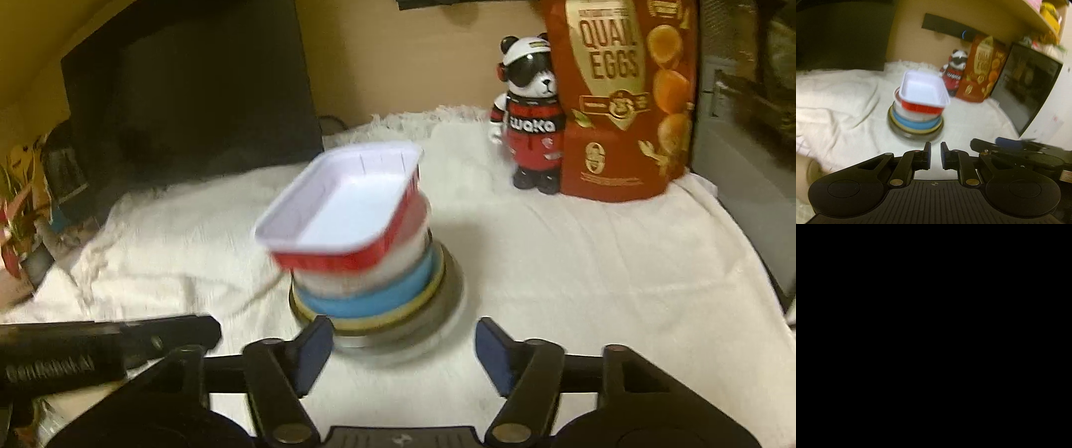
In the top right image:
sensor-to-red-and-white rectangular tray at pixel <923, 91> distance: 37.5 cm
the dark plate at pixel <915, 136> camera range: 35.0 cm
the blue bowl at pixel <913, 123> ↔ pixel <1019, 35> distance: 82.5 cm
camera depth of the panda figurine at pixel <955, 72>: 58.9 cm
shallower of pixel <1023, 70> and the blue bowl at pixel <913, 123>: The blue bowl at pixel <913, 123>
farther from camera (the white cloth at pixel <839, 106> vs the red pouch at pixel <984, 69>): The red pouch
pixel <907, 167> camera depth: 7.5 cm
farthest of pixel <848, 46> and pixel <884, 174>: Pixel <848, 46>
